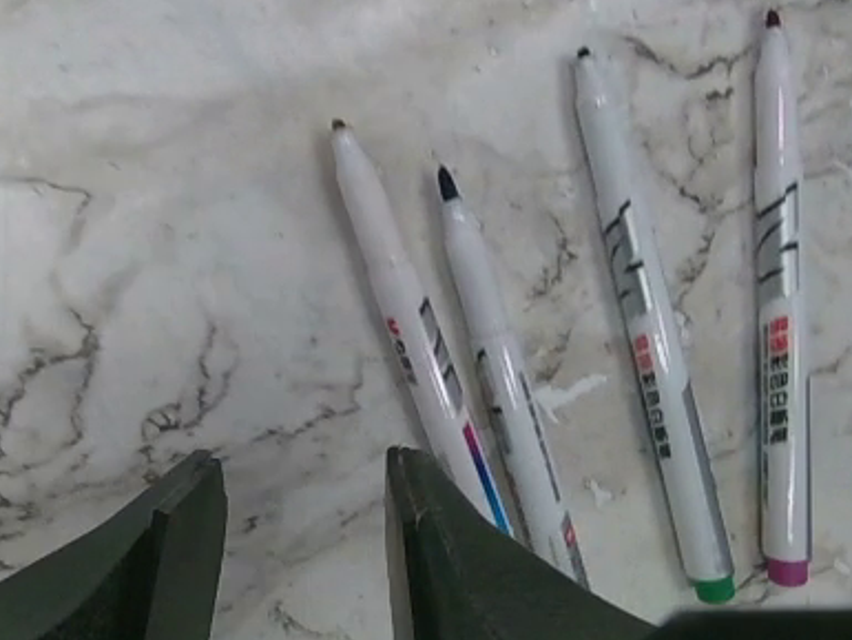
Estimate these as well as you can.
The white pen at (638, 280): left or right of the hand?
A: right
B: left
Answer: A
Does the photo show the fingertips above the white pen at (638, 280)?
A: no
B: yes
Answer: A
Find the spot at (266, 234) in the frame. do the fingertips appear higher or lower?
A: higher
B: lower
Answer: B
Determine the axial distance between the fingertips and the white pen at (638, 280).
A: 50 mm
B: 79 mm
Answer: A
